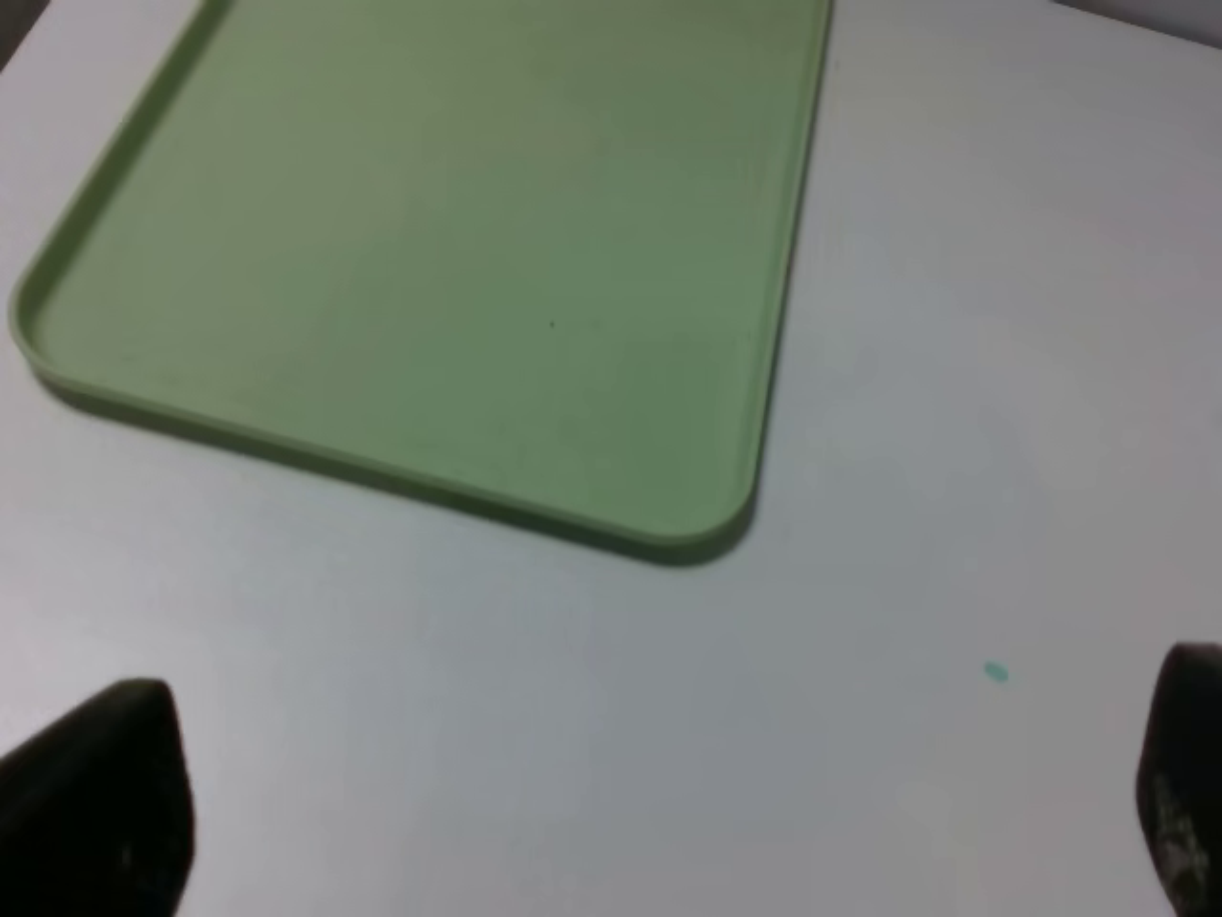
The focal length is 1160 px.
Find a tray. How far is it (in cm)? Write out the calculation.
Pixel: (440, 249)
Edges: (91, 173), (784, 286)
Size in pixels = √((784 − 91)² + (286 − 173)²) = 702 px
Real size ≈ 26.1 cm
Distance from the camera = focal length × real size ÷ size in pixels = 1160 × 26.1 ÷ 702 = 43.1 cm
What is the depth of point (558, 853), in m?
0.330
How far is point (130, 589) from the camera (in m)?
0.353
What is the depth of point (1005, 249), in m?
0.484
